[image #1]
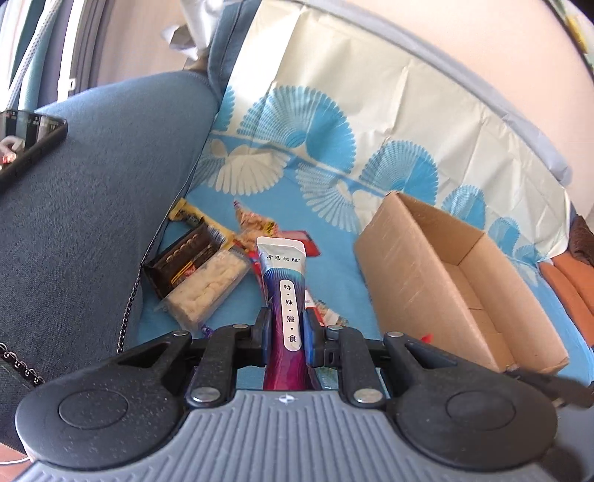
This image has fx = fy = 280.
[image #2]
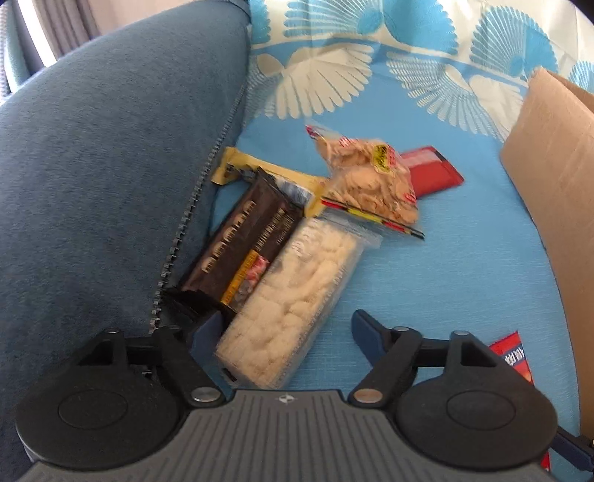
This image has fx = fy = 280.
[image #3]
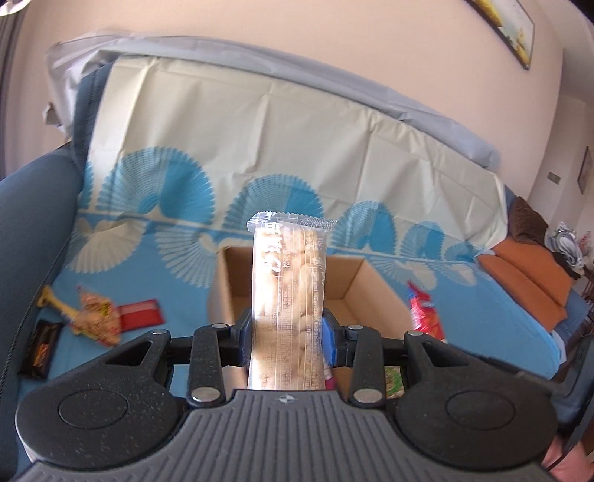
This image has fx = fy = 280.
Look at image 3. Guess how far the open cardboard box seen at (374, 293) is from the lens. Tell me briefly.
48.6 centimetres from the camera.
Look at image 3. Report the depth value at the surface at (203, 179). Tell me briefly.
Close to 58.9 centimetres.
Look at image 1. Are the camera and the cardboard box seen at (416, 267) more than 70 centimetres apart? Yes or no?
No
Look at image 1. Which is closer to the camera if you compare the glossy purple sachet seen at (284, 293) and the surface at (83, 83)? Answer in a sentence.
I'd say the glossy purple sachet seen at (284, 293).
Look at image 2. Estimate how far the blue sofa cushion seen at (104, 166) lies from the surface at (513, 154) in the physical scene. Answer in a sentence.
The distance is about 35.4 centimetres.
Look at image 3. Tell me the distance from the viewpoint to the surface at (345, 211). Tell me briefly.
Around 76.9 centimetres.
